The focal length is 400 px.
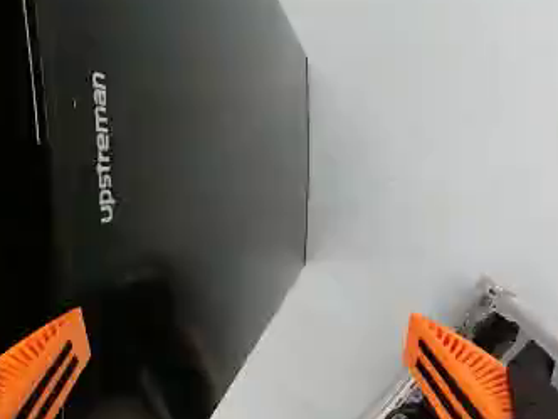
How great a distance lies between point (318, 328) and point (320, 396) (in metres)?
0.169

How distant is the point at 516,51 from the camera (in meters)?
0.814

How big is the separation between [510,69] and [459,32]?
11.9cm

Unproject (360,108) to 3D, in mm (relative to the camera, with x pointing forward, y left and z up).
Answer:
(881, -171, 211)

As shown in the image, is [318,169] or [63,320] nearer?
[63,320]

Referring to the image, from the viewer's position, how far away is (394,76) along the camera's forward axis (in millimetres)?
862

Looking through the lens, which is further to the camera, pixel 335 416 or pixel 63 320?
pixel 335 416

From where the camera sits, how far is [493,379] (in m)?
0.135

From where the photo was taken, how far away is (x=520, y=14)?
80.9 cm

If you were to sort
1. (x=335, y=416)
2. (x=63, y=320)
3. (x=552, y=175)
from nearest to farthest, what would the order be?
1. (x=63, y=320)
2. (x=552, y=175)
3. (x=335, y=416)

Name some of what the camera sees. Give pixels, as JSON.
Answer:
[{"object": "dark fridge door", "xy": [200, 84]}]

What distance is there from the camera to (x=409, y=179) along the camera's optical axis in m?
0.871

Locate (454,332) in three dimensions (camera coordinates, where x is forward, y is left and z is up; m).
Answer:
(0.851, -0.366, -0.259)

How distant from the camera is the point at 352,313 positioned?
916 mm

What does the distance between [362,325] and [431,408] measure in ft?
0.687

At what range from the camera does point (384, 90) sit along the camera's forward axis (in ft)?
2.849

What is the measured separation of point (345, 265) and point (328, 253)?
0.149 ft

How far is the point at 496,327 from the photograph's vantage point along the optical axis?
30.77 inches
